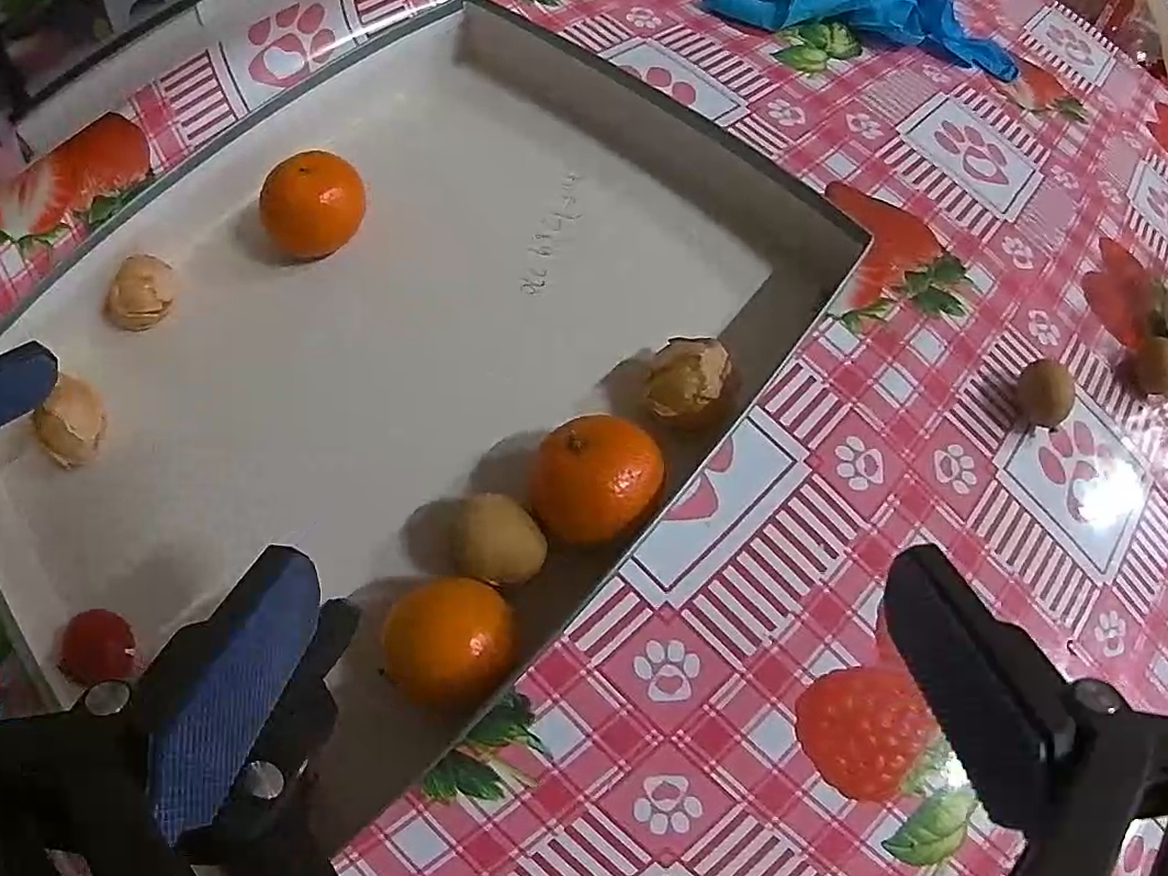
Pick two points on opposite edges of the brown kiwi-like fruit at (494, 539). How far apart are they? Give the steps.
Physical size ≈ 2.6 cm
Edges: (447, 539), (547, 539)
Size in the image = 547 − 447 = 100 px
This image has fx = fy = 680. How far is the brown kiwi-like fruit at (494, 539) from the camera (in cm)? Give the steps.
Depth = focal length × physical size / size in the image = 680 × 2.6 / 100 = 17.7 cm
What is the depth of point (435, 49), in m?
0.282
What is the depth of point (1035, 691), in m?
0.060
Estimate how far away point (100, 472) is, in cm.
18.5
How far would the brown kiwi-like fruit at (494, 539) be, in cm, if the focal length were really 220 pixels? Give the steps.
Depth = focal length × physical size / size in the image = 220 × 2.6 / 100 = 5.7 cm
